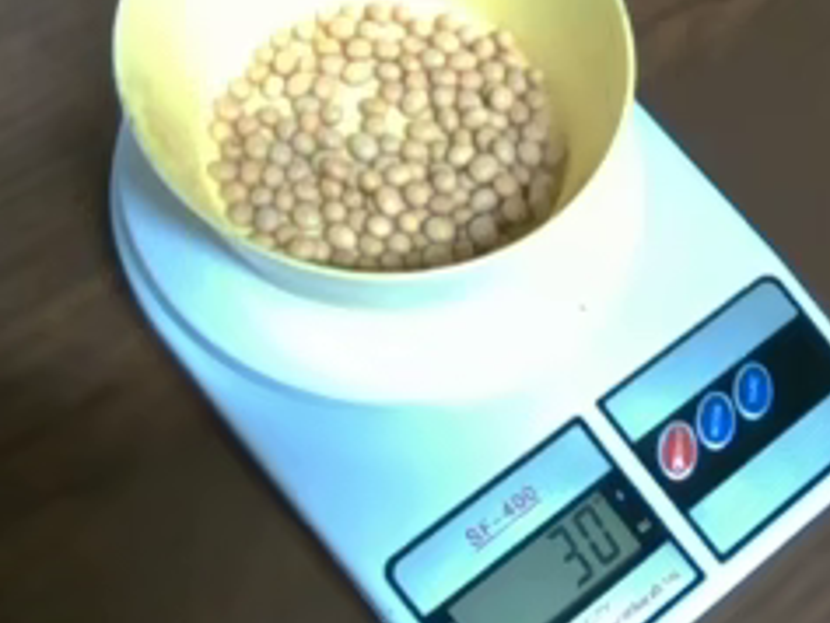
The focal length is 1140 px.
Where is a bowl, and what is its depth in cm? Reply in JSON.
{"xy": [372, 96], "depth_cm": 29.6}
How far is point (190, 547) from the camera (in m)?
0.304
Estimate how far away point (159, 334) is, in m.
0.299
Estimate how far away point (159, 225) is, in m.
0.285
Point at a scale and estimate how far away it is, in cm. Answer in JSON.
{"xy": [558, 453], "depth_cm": 30.2}
